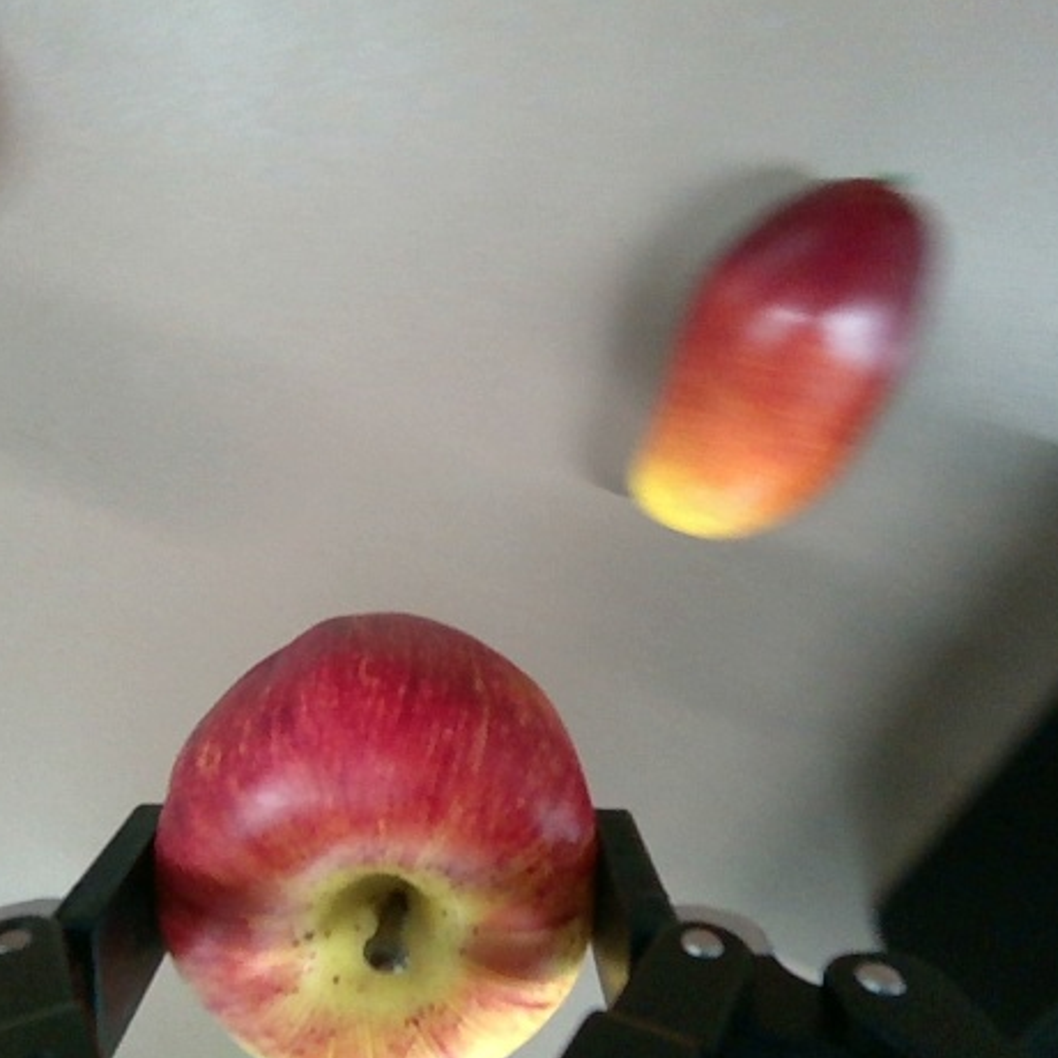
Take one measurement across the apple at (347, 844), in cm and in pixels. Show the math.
Actual size ≈ 6.7 cm
Opposite edges: (157, 844), (594, 844)
Size in pixels = 594 - 157 = 437 px
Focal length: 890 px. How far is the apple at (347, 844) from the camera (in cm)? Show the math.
Distance = focal length · actual size / size in pixels = 890 · 6.7 / 437 = 13.6 cm
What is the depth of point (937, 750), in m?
0.36
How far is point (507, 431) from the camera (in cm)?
33.4
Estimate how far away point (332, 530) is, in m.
0.36
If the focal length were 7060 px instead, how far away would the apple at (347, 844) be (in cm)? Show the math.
Distance = focal length · actual size / size in pixels = 7060 · 6.7 / 437 = 108.2 cm
